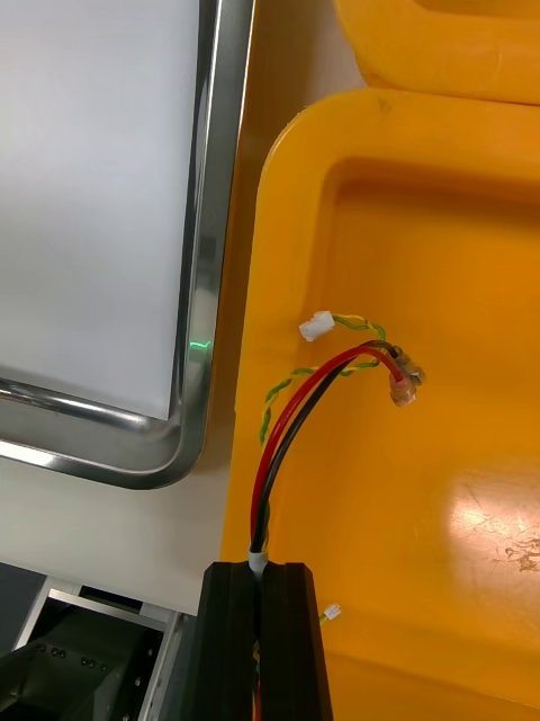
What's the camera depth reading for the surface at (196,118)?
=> 0.170 m
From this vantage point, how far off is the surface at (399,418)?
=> 0.203 m
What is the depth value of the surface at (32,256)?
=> 0.205 m
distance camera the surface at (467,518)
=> 0.216 m
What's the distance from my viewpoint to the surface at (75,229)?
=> 0.196 m
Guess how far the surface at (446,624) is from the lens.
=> 0.243 m
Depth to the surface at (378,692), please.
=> 0.257 m
